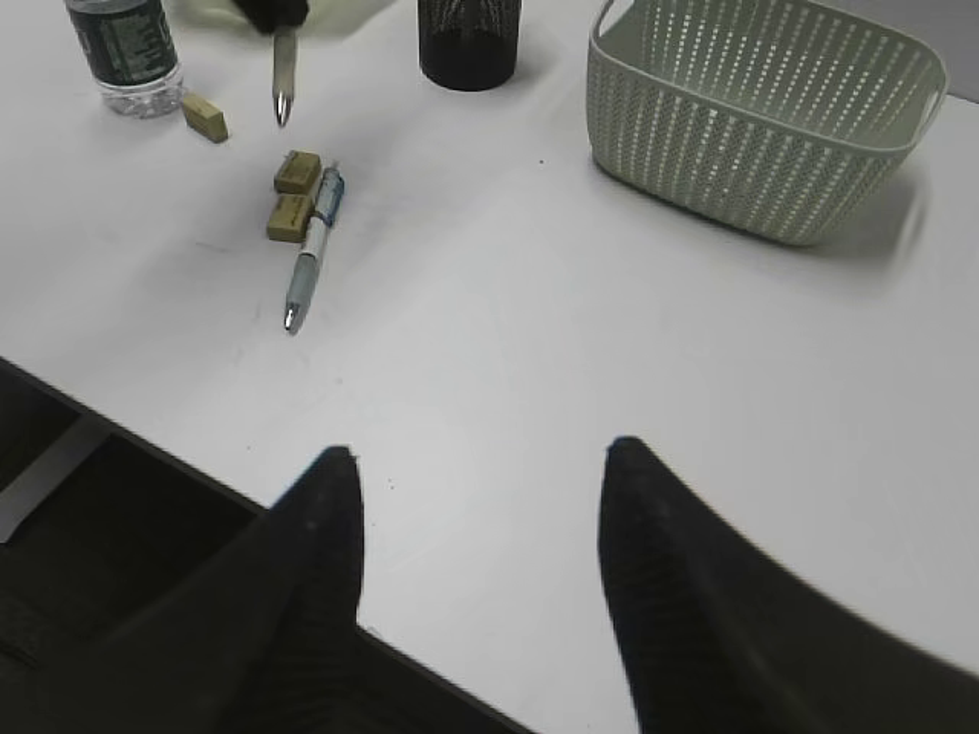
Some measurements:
Q1. How much farther forward along the tool axis is the grey pen at (331, 191) than the fingertips? Report lengths in inches.
A1. 15.4

Q2. How much farther forward along the tool axis is the tan eraser at (297, 176) than the fingertips? Report lengths in inches.
A2. 15.5

Q3. Left of the end effector or right of it, where's the tan eraser at (297, 176)?
A3. left

Q4. Left or right: where is the grey pen at (331, 191) relative to the jaws?
A4. left

